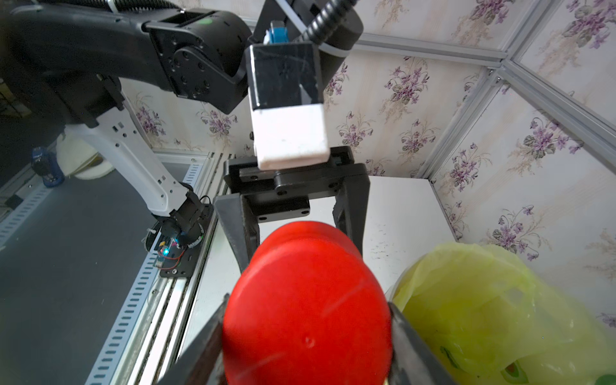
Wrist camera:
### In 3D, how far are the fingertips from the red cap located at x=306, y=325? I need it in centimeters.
roughly 3.0 centimeters

